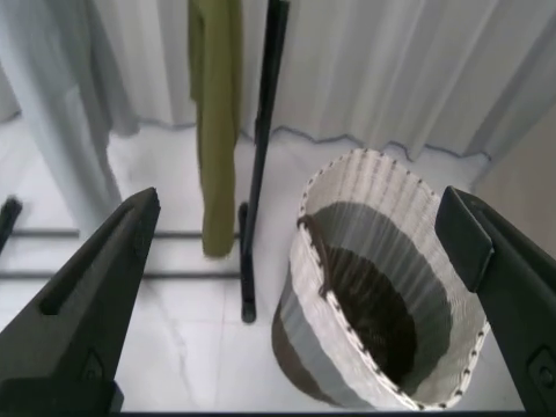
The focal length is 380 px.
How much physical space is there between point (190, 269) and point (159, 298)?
0.395 feet

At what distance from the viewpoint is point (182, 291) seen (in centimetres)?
104.9

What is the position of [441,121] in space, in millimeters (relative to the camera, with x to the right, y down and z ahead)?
(656, -350, 1508)

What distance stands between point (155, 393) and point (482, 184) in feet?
4.506

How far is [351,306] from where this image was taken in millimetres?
1013

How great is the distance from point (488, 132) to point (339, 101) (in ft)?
2.179

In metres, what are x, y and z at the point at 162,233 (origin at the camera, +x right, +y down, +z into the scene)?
(-0.356, 0.078, 1.144)

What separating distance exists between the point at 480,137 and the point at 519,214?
43.7 centimetres

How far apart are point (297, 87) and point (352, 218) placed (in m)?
0.643

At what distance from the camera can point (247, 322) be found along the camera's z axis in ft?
3.331

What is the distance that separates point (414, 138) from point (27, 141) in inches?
58.76

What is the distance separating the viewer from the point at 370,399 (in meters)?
0.597

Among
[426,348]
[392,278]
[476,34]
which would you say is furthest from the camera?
[476,34]

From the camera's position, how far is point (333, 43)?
1249 mm

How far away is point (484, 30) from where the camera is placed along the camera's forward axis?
1.220 m

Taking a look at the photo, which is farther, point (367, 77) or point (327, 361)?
point (367, 77)

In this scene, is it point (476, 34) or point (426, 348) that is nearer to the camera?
point (426, 348)

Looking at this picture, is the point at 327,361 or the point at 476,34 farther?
the point at 476,34

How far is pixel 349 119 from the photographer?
61.13 inches

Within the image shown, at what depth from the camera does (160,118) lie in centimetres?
149.5

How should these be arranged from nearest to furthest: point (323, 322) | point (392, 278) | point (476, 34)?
point (323, 322)
point (392, 278)
point (476, 34)

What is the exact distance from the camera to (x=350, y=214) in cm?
97.4

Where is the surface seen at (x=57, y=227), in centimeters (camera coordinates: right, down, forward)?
(-67.3, 5.9, 111.7)
